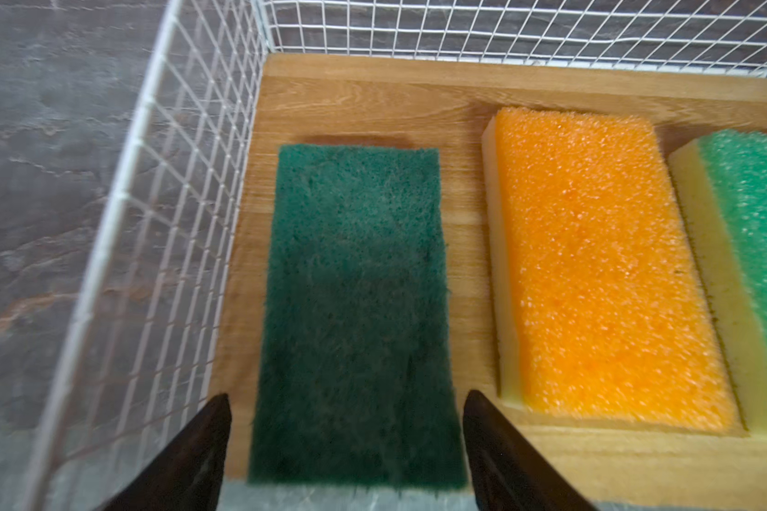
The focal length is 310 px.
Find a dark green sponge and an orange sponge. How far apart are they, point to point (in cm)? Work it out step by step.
Dark green sponge: pixel (353, 293), depth ≈ 11.7 cm
Orange sponge: pixel (597, 265), depth ≈ 11.8 cm
Offset across the image ≈ 9.4 cm
Depth offset = 11.8 - 11.7 = 0.1 cm
Total distance = sqrt(offset across the image^2 + depth offset^2) = sqrt(9.4^2 + 0.1^2) = 9.4 cm
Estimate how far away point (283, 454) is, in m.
0.102
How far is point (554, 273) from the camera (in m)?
0.117
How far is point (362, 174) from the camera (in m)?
0.132
